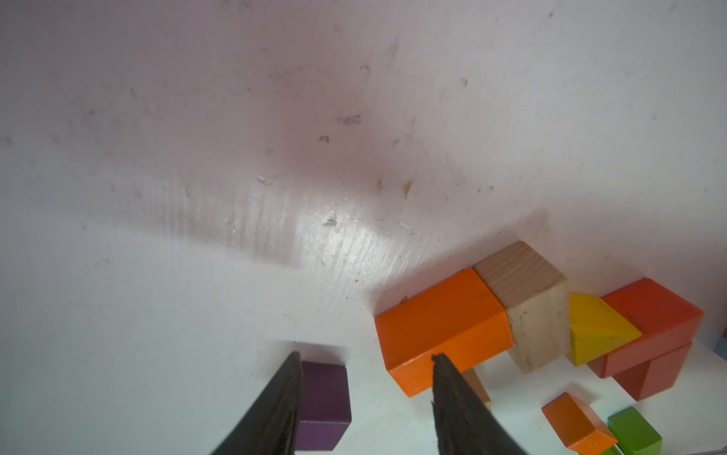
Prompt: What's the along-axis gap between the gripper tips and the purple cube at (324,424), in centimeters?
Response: 1 cm

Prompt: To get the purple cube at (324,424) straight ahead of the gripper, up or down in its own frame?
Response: down

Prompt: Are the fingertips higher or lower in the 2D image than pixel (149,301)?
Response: lower

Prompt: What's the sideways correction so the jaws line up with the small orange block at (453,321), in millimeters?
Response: right by 41 mm

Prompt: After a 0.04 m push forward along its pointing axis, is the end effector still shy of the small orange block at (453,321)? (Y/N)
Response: N

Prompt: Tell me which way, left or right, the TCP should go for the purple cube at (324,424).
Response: left

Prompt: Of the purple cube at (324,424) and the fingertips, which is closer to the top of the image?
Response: the fingertips

